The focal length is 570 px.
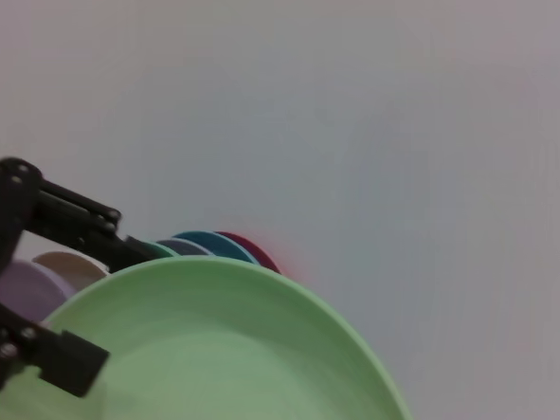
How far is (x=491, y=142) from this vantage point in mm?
381

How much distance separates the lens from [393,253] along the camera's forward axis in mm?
422

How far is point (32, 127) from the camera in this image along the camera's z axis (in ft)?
1.98

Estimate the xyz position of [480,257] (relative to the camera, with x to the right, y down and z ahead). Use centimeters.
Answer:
(13.6, 3.2, 39.0)

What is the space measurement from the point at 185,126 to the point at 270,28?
0.12 metres

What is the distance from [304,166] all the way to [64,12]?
30.9cm

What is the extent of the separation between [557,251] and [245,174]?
0.808ft

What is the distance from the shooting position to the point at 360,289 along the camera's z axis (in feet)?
1.44

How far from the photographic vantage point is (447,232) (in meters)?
0.40

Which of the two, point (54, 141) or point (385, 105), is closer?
point (385, 105)

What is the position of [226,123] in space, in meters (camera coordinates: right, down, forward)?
(-0.046, -0.075, 0.500)

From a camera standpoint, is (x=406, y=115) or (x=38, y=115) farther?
(x=38, y=115)

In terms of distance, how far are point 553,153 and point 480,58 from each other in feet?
0.25

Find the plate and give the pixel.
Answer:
[227,368]

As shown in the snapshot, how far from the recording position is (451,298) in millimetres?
402

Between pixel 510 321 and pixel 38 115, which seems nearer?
pixel 510 321

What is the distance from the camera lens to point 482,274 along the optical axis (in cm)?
39.0

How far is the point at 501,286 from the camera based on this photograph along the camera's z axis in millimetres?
385
